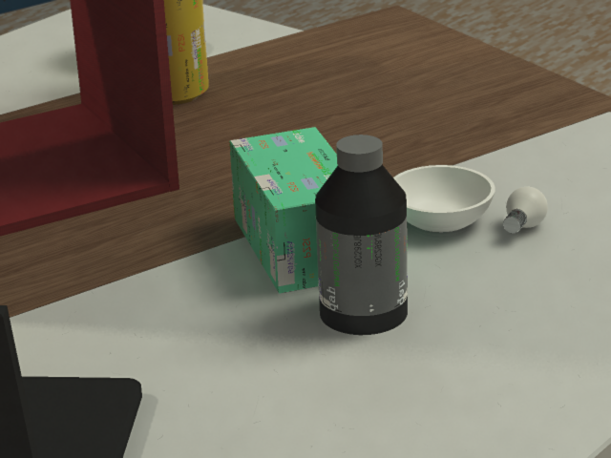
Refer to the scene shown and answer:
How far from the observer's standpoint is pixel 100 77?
136.9 cm

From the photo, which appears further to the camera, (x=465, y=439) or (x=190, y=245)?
(x=190, y=245)

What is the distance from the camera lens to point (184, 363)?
106.1cm

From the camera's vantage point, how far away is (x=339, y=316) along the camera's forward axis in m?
1.083

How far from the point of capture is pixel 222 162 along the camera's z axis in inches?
52.47

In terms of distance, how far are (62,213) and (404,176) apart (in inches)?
10.44

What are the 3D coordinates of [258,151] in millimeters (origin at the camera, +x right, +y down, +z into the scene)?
(-35, -57, 1190)

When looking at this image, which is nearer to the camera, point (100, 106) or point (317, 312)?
point (317, 312)

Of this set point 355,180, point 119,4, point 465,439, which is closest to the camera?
point 465,439

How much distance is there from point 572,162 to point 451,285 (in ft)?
0.738

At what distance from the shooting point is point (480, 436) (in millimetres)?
974

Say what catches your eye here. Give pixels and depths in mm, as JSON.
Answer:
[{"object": "bowl", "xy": [445, 197], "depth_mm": 1245}, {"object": "bulb", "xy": [524, 209], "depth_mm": 1190}]

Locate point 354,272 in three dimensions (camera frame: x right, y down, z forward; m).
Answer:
(0.032, 0.029, 1.062)

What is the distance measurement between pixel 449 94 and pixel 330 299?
0.411 metres

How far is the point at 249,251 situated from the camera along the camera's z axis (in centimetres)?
119.5

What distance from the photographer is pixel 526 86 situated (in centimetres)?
145.1

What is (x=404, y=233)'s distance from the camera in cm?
106.9

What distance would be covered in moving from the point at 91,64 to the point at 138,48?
0.126m
